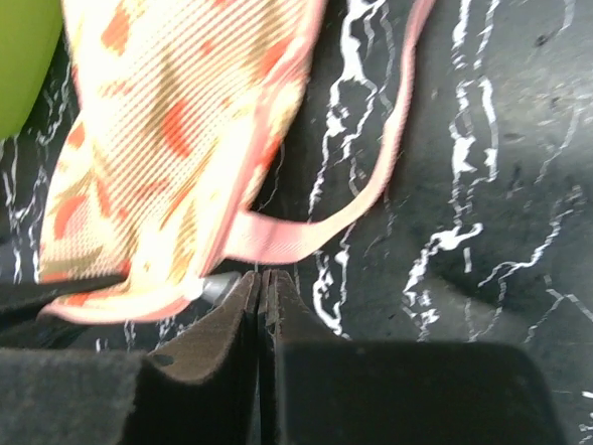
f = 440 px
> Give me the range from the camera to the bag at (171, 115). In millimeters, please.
Around 210 mm.
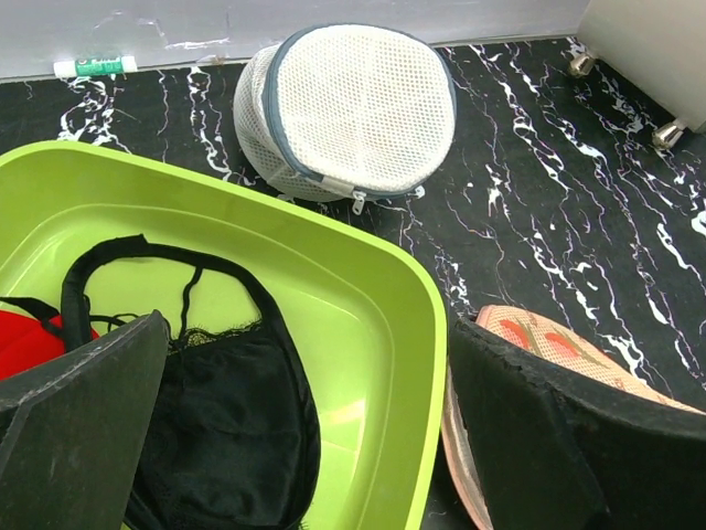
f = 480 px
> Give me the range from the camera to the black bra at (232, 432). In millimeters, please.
Around 314 mm.
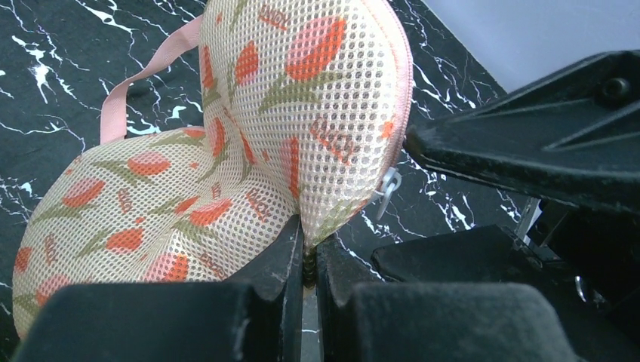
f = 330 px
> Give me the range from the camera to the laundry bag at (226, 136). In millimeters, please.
Around 170 mm.
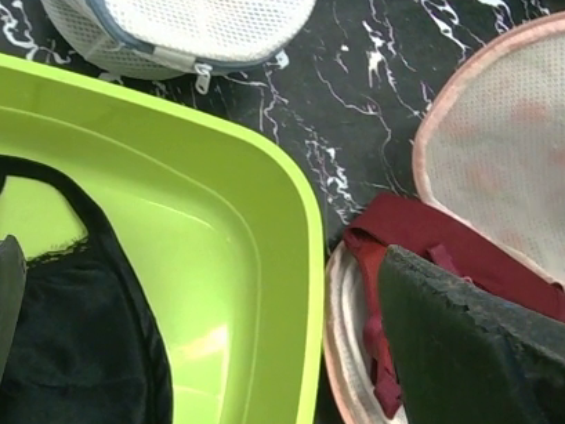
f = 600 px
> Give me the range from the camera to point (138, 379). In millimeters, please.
Around 317 mm.
